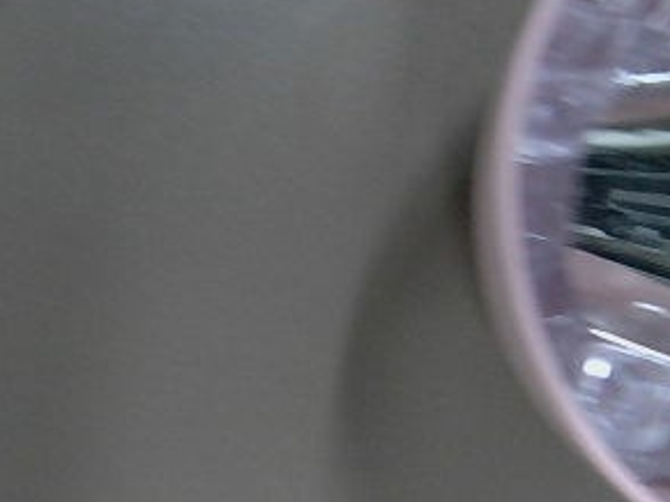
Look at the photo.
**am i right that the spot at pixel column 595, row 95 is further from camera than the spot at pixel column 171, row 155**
No

